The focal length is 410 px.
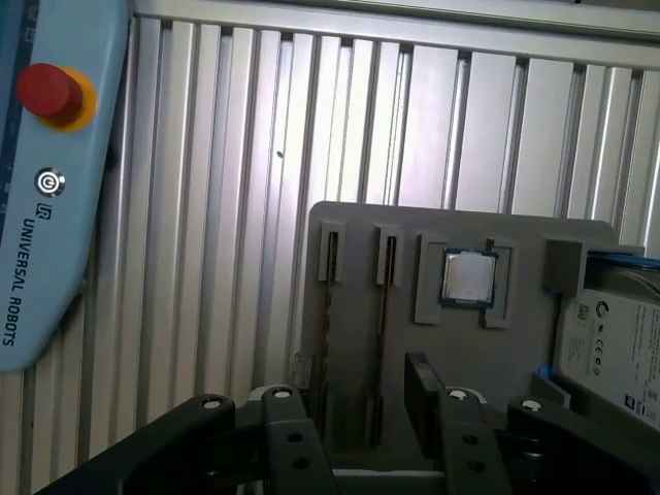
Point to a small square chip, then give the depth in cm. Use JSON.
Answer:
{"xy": [469, 278], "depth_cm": 26.2}

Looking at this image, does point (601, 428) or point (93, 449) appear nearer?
point (601, 428)

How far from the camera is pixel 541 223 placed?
27.2 cm

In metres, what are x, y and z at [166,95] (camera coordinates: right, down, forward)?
(-0.109, -0.104, 0.269)

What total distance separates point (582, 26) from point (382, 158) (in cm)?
15.8

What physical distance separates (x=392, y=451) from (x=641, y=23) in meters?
0.333

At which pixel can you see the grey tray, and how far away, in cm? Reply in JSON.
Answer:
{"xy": [372, 222], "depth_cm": 26.9}

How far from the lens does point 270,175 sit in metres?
0.274

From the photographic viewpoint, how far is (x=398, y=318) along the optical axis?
27.4 centimetres

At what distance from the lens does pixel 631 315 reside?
21.0cm

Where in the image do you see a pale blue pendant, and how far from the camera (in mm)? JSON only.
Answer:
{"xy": [42, 207], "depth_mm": 241}

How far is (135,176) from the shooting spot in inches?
10.73

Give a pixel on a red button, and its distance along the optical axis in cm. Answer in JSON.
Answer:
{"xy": [46, 92], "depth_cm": 21.7}

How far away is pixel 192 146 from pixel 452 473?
0.253 m

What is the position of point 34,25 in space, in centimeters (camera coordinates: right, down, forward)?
(-17.1, -13.1, 23.3)

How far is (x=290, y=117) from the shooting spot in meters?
0.271

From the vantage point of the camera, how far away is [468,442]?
0.090 m

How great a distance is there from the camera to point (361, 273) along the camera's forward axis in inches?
10.65

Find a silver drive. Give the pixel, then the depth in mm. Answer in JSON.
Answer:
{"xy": [620, 350], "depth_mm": 216}

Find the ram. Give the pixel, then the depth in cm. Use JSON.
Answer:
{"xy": [326, 339], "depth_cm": 27.2}

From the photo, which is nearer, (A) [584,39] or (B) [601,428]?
(B) [601,428]

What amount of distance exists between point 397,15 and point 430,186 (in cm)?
11.6
